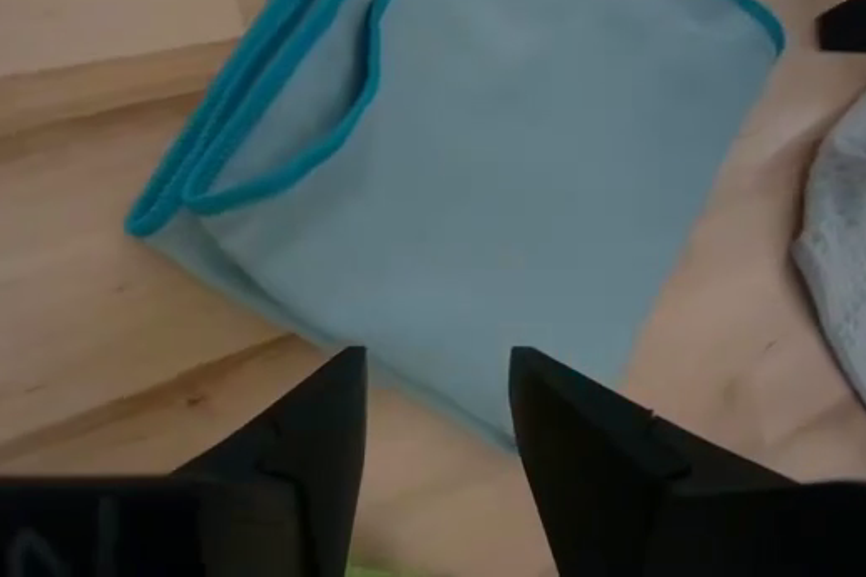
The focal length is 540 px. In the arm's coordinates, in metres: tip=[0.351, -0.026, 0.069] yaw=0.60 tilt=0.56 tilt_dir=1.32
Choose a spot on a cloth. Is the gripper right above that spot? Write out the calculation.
Cloth: at (861, 243)
Going straight down, the gripper lands at: (327, 340)
Offset right in the image ≈ 0.265 m
Offset up in the image ≈ 0.037 m
Image right, in the arm's axes = (cos(yaw), sin(yaw)) = (cos(0.60), sin(0.60)) = (0.825, 0.565)
Image up, in the arm's axes = (-sin(yaw), cos(yaw)) = (-0.565, 0.825)
Move = offset right * image right + offset up * image up = 0.265 * (0.825, 0.565) + 0.037 * (-0.565, 0.825) = (0.198, 0.180) m
Target = tip + move = (0.351, -0.026) + (0.198, 0.180) = (0.549, 0.154) m
Length of the move = sqrt(0.198^2 + 0.180^2) = 0.268 m
Lined up (within 0.02 m)? 0.268 >= 0.02, so no
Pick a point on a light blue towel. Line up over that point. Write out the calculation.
Light blue towel: at (430, 184)
Going straight down, the gripper lands at: (327, 340)
Offset right in the image ≈ 0.037 m
Offset up in the image ≈ 0.054 m
Image right, in the arm's axes = (cos(yaw), sin(yaw)) = (cos(0.60), sin(0.60)) = (0.825, 0.565)
Image up, in the arm's axes = (-sin(yaw), cos(yaw)) = (-0.565, 0.825)
Move = offset right * image right + offset up * image up = 0.037 * (0.825, 0.565) + 0.054 * (-0.565, 0.825) = (0.000, 0.065) m
Target = tip + move = (0.351, -0.026) + (0.000, 0.065) = (0.351, 0.039) m
Length of the move = sqrt(0.000^2 + 0.065^2) = 0.065 m
Lined up before moving (within 0.02 m)? 0.065 >= 0.02, so no
